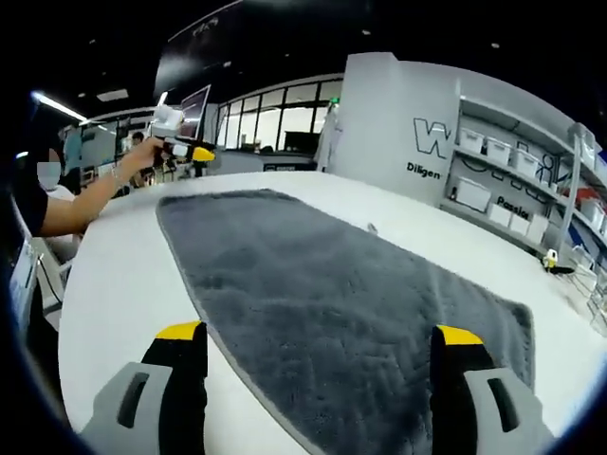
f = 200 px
The surface at (459, 181) appears at a camera distance of 166.2 cm.
Seen from the camera, the towel at pixel (332, 302) lies at a depth of 19.8 cm.
The surface at (393, 152) appears at a camera distance of 239.6 cm.
Between the surface at (305, 99) and the surface at (183, 295), the object deeper in the scene is the surface at (305, 99).
In this photo, of the surface at (403, 110) and the surface at (379, 303), the one closer to the camera is the surface at (379, 303).
The towel at pixel (332, 302) and the surface at (403, 110) are 287.1 cm apart.
